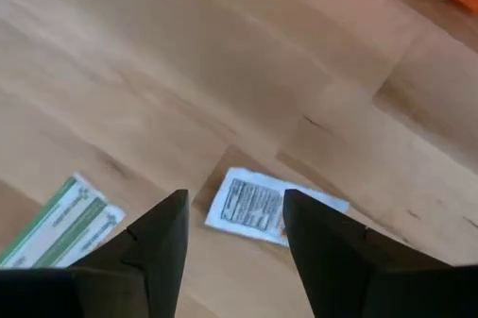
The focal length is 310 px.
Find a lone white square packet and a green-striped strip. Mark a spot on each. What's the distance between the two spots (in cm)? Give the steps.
Lone white square packet: at (255, 206), depth ≈ 15.1 cm
Green-striped strip: at (59, 225), depth ≈ 16.1 cm
Difference across the image ≈ 10.3 cm
Depth difference = 16.1 - 15.1 = 1.0 cm
Straight-line distance = √(difference across the image² + depth difference²) = √(10.3² + 1.0²) = 10.3 cm
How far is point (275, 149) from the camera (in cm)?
15.0
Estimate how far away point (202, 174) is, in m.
0.154
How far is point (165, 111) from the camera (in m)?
0.150
